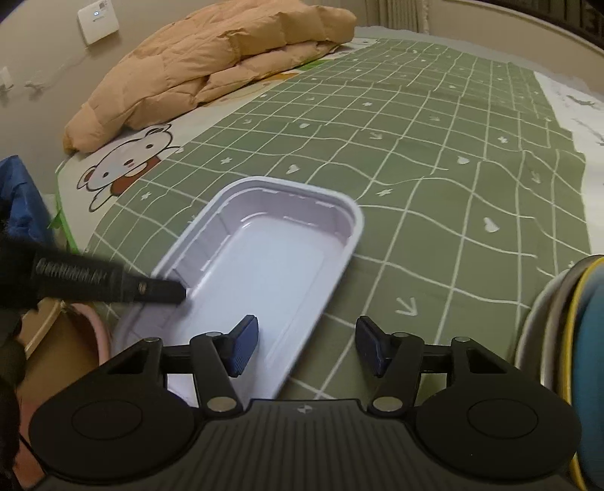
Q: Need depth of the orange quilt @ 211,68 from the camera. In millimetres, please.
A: approximately 463 millimetres
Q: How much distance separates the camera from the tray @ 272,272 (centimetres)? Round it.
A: approximately 18 centimetres
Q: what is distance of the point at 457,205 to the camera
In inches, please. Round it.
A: approximately 8 inches
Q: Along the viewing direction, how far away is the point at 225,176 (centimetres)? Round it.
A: approximately 29 centimetres
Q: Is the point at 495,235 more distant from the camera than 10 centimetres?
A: yep
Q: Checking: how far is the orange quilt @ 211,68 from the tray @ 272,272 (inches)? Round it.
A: approximately 20 inches
